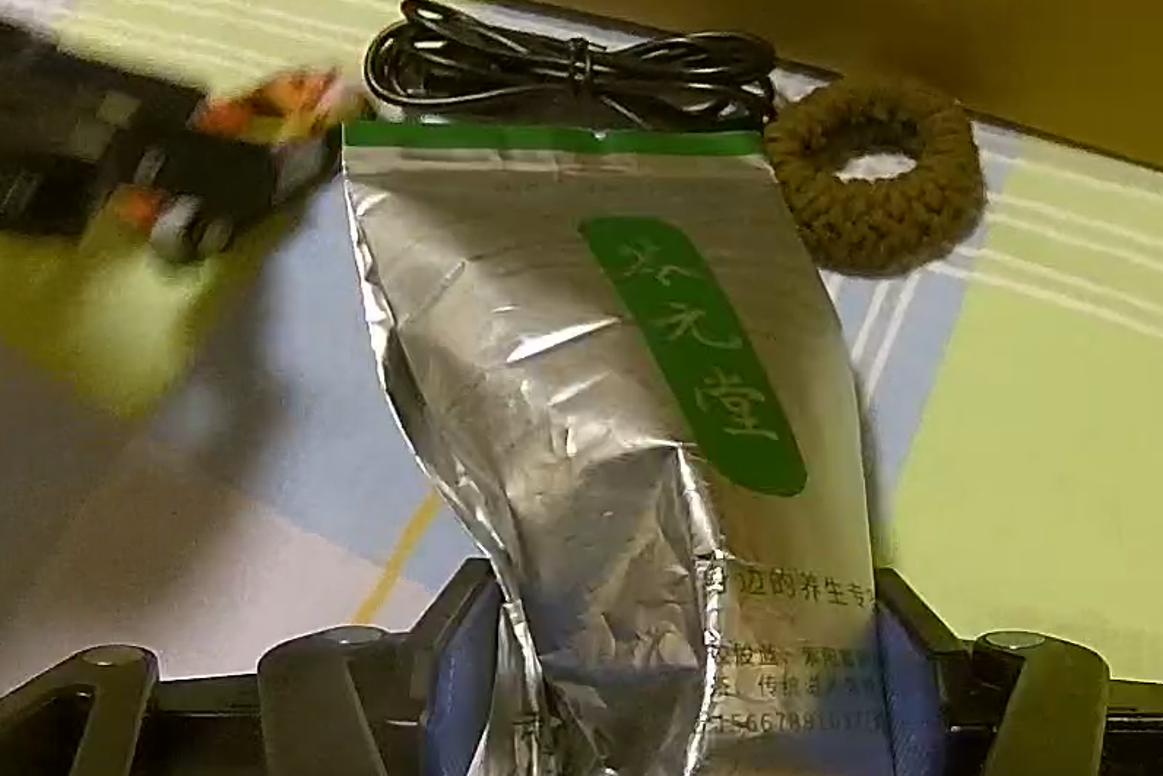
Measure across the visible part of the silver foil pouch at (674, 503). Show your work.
Actual size ≈ 4.8 cm
Endpoints: (476, 538), (864, 471)
Apparent size = √((864 − 476)² + (538 − 471)²) = 394 px
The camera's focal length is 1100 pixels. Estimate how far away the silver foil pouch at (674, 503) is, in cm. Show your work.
Depth = focal length × actual size / apparent size = 1100 × 4.8 / 394 = 13.4 cm
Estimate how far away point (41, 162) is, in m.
0.148
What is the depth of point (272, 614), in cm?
18.6
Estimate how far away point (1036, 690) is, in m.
0.085
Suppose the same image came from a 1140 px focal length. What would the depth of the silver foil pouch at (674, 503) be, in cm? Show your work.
Depth = focal length × actual size / apparent size = 1140 × 4.8 / 394 = 13.9 cm
